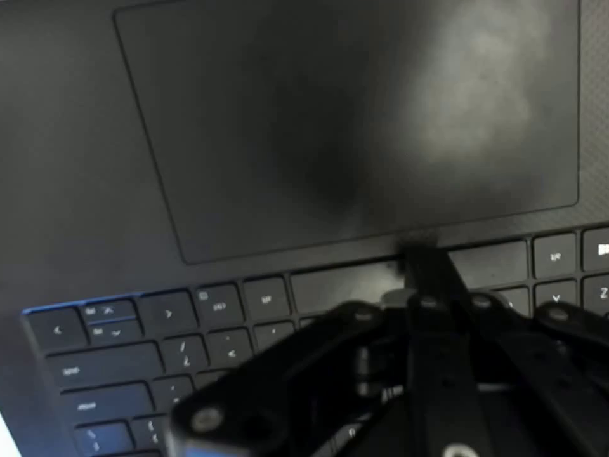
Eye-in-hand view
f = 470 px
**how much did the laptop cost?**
can't tell from the photo

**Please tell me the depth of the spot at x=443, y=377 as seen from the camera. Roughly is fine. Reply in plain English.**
Close to 9 centimeters.

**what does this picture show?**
a black gripper reaching over the keyboard and touchpad of a dark laptop, which appears upside down.

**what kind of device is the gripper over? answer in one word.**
laptop

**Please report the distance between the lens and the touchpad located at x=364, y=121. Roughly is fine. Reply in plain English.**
The camera is 16 centimeters from the touchpad located at x=364, y=121.

